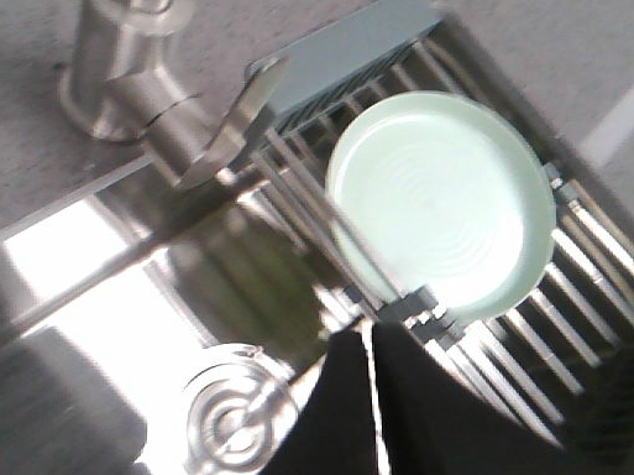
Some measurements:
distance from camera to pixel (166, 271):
48 cm
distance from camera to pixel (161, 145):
28 cm
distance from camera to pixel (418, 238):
45 cm
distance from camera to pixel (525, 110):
48 cm
